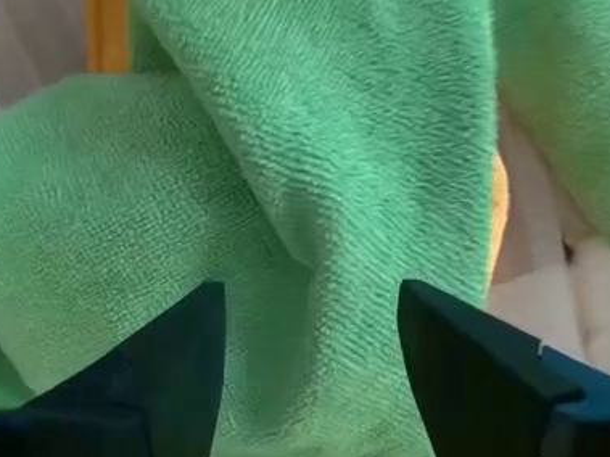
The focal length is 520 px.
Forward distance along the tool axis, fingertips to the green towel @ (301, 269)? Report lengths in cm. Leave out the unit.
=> 2.7
